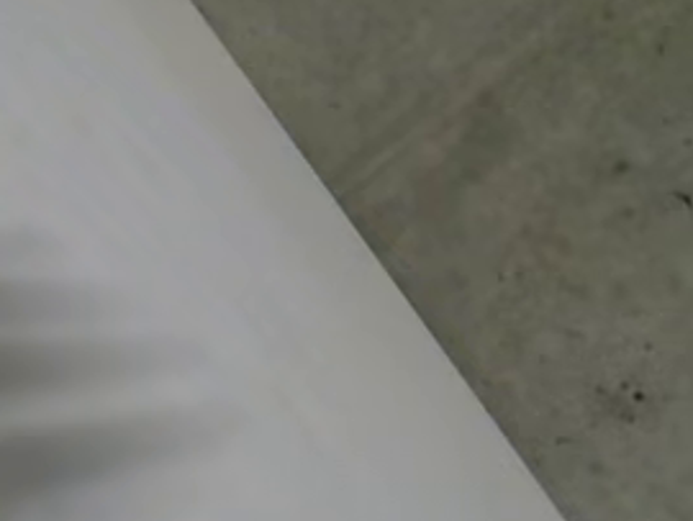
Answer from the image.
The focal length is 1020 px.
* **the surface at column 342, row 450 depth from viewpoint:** 39 centimeters
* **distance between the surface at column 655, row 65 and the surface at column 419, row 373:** 24 centimeters
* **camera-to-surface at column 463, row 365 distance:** 66 centimeters
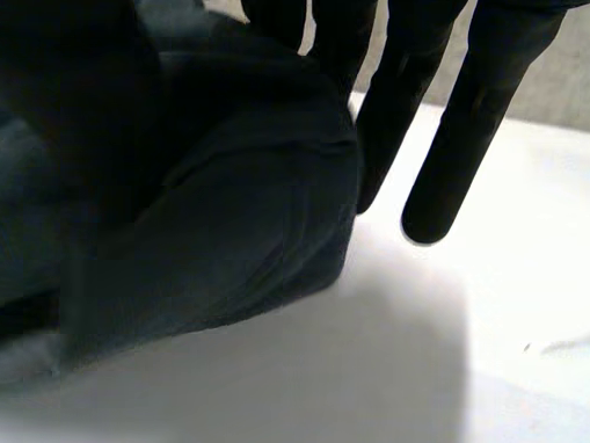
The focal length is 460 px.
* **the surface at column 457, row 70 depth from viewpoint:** 62 centimeters
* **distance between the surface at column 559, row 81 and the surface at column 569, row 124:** 6 centimeters
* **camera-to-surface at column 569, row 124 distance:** 60 centimeters
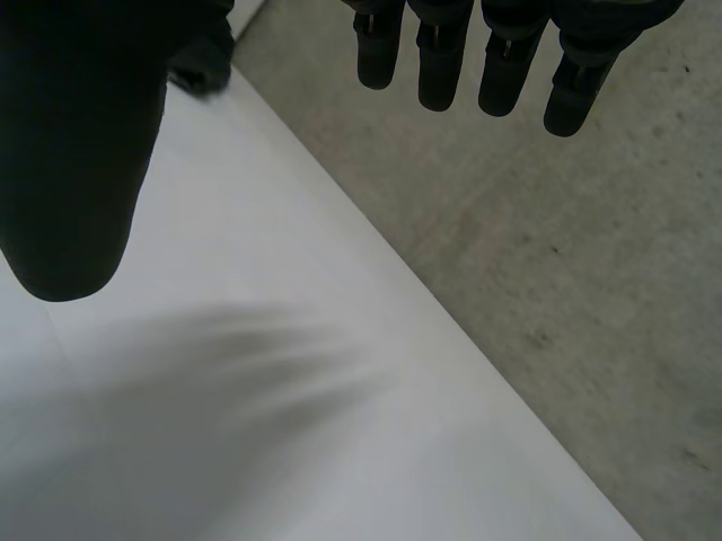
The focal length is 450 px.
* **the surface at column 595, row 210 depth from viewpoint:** 57 centimeters
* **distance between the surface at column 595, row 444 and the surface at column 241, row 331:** 51 centimeters
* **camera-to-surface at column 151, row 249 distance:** 24 centimeters
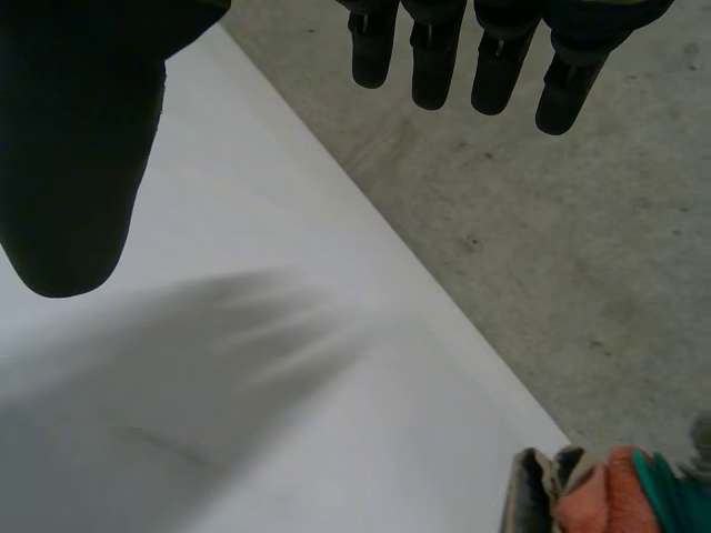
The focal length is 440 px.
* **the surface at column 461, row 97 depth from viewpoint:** 60 centimeters
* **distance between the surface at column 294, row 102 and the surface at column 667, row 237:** 55 centimeters
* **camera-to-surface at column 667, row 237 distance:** 52 centimeters
